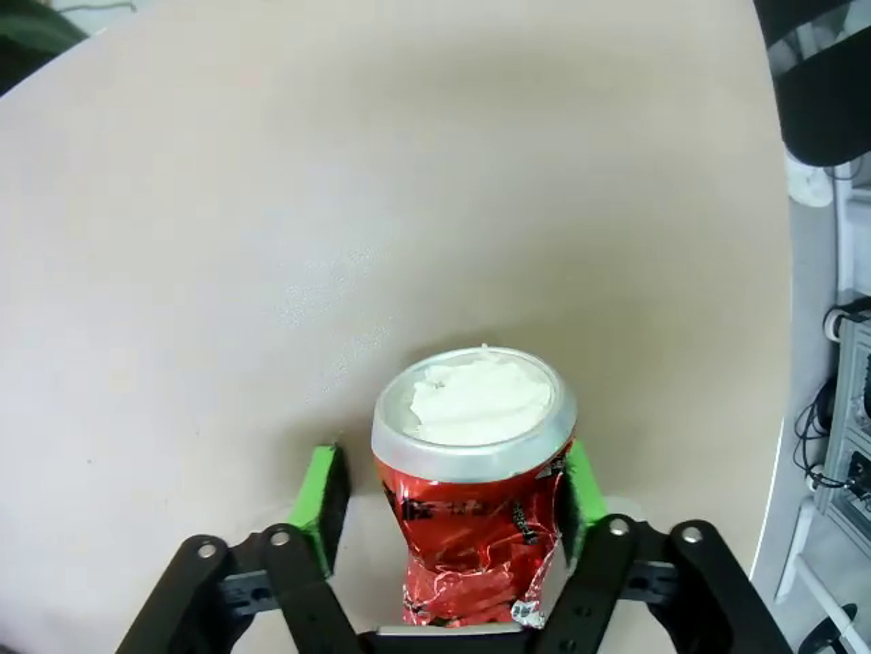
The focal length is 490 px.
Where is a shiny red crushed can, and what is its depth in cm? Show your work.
Location: (472, 504)
Opposite edges: (384, 486), (555, 486)
Size in the image = 555 − 384 = 171 px
Actual size ≈ 4.3 cm
Depth = focal length × actual size ÷ size in the image = 490 × 4.3 ÷ 171 = 12.3 cm
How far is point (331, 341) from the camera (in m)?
0.140
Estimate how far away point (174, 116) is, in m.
0.120
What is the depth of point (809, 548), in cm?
123.5
